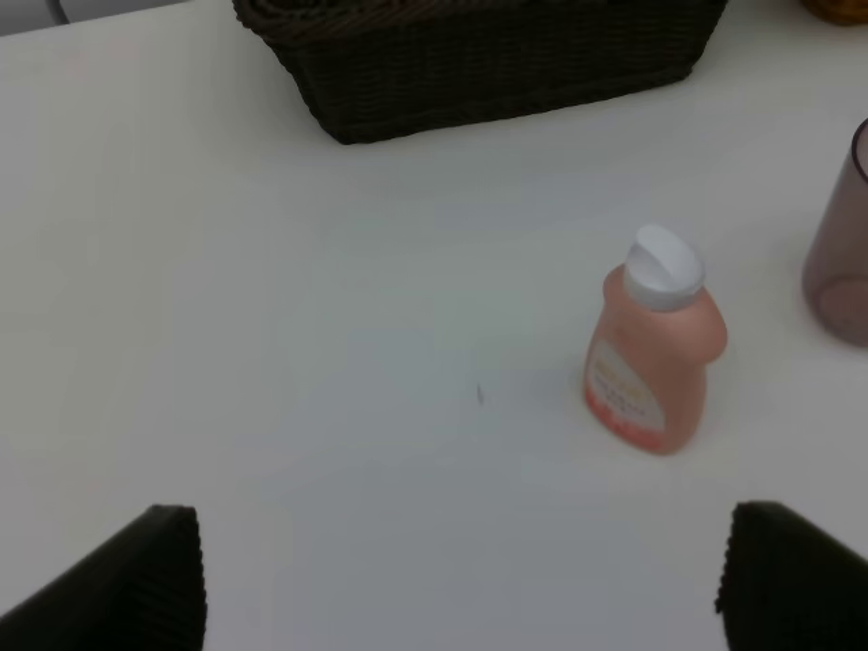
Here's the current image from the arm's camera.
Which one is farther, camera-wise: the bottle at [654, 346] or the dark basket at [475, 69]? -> dark basket
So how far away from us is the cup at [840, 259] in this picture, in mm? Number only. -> 365
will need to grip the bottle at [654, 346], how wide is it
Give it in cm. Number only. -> 4.8
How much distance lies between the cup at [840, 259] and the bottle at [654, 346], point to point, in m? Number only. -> 0.115
